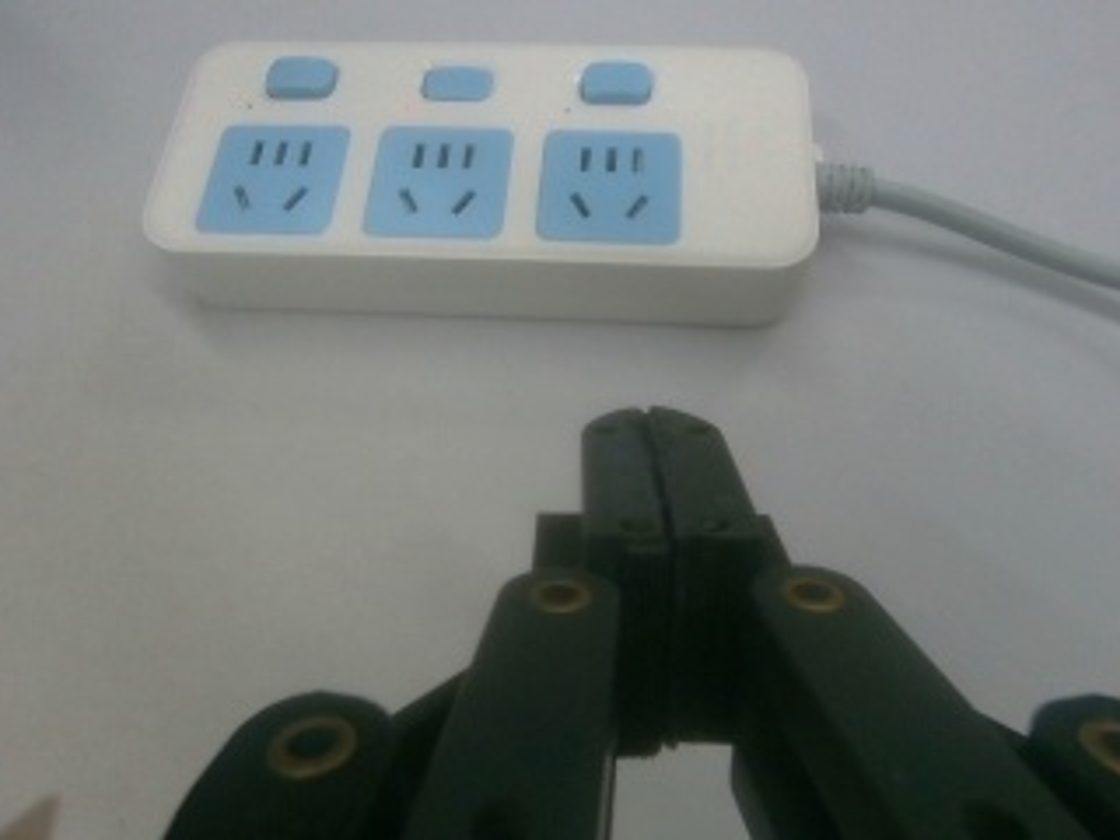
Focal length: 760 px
### So how long's the power strip? Use a full sentence.
The true length of the power strip, not its pixel size, is 16.4 centimeters.

### Would a 5 centimeters slot accommodate the power strip widthwise?
No.

### Need depth of the power strip from the camera. Use a full sentence.
The camera is separated from the power strip by 18.8 centimeters.

